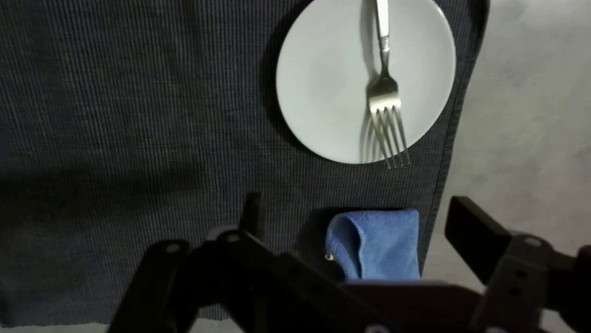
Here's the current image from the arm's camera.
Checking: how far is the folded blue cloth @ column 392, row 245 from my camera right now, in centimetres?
Roughly 30.4 centimetres.
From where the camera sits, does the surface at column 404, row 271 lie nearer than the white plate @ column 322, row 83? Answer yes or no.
no
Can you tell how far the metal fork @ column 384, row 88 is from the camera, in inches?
The depth is 10.3 inches.
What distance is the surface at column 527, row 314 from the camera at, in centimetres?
Depth: 7.5 centimetres.
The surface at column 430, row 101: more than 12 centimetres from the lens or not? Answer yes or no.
yes
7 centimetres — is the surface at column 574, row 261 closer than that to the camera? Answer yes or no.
no
